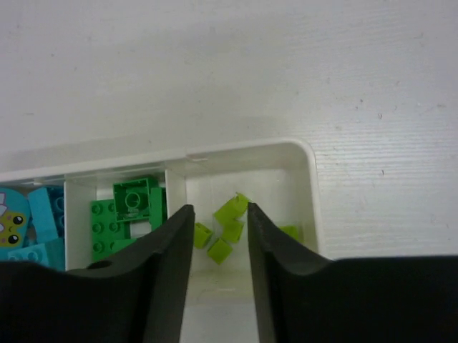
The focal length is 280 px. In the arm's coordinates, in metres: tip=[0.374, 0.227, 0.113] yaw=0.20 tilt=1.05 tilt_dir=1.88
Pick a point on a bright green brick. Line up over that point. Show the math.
Bright green brick: pixel (220, 250)
Going straight down, the gripper lands at: (243, 213)
Offset right in the image ≈ -0.019 m
Offset up in the image ≈ -0.028 m
Image right, in the arm's axes = (cos(yaw), sin(yaw)) = (cos(0.20), sin(0.20)) = (0.980, 0.199)
Image up, in the arm's axes = (-sin(yaw), cos(yaw)) = (-0.199, 0.980)
Move = offset right × image right + offset up × image up = -0.019 × (0.980, 0.199) + (-0.028) × (-0.199, 0.980) = (-0.013, -0.031) m
Goal = tip + move = (0.374, 0.227) + (-0.013, -0.031) = (0.361, 0.196) m
Length of the move = √((-0.013)² + (-0.031)²) = 0.034 m
Already lined up (within 0.02 m)? 0.034 ≥ 0.02, so no
